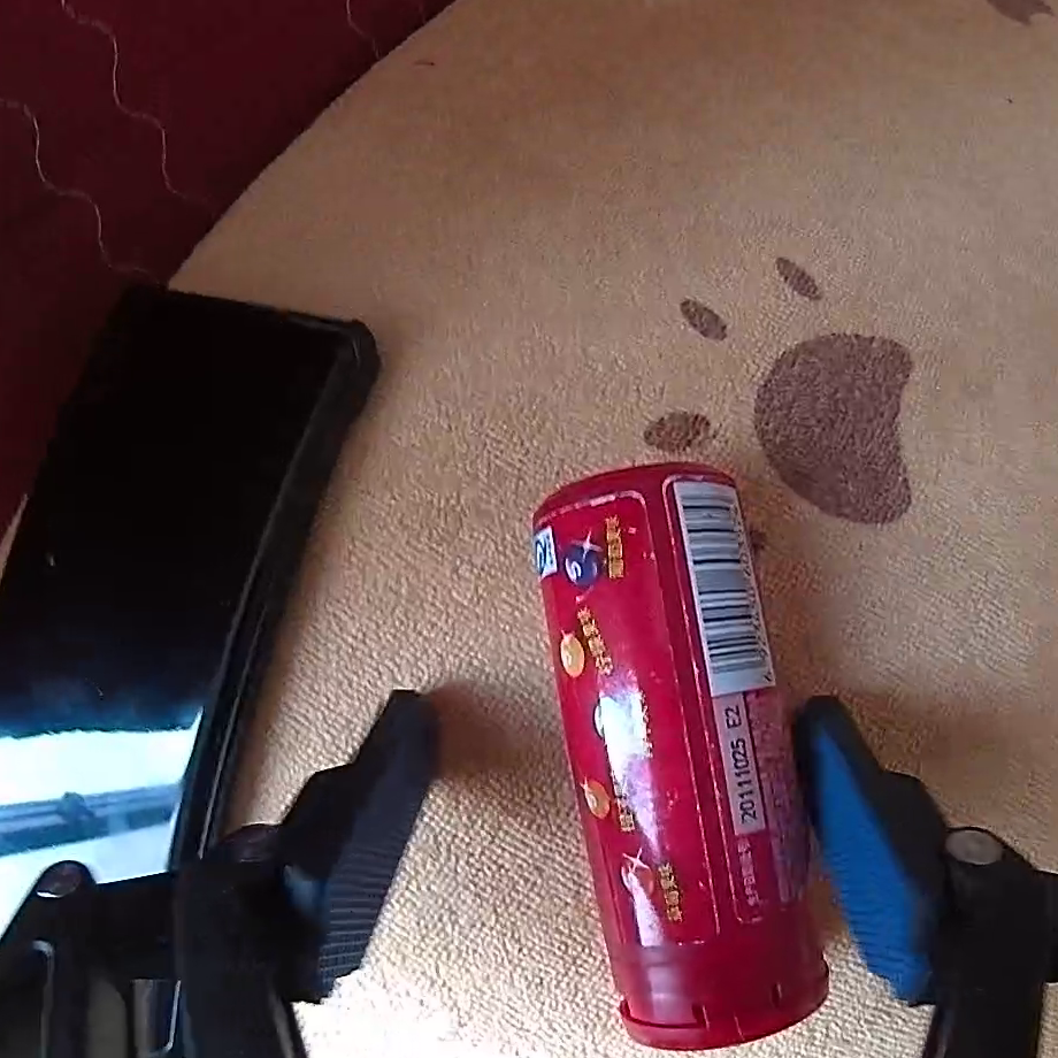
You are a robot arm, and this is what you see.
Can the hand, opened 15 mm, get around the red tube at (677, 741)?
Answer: Nope
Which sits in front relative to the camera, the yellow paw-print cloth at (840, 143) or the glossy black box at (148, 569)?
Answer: Closer: the glossy black box
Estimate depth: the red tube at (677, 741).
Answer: Roughly 96 mm from the viewpoint.
